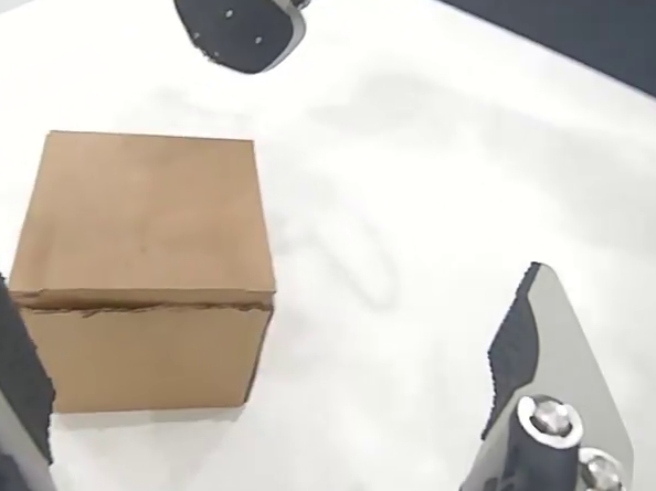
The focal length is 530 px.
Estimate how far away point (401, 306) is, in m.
0.274
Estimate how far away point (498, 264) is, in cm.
30.3
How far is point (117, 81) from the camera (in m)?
0.362
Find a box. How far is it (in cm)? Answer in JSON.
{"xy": [143, 265], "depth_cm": 16.6}
